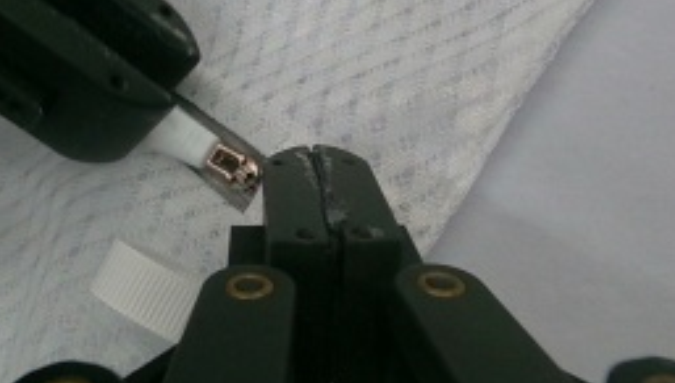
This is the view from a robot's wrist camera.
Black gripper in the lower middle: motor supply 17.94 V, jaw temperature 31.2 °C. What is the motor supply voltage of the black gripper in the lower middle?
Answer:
17.94 V
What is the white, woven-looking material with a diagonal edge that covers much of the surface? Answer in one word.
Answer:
Cloth
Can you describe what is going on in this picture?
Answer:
Two black robot grippers are over a white textured cloth, with a small copper-coloured metal piece near their tips and a ribbed white strip lying to the left.
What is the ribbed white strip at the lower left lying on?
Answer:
White textured cloth
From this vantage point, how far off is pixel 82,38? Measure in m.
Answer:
0.098 meters
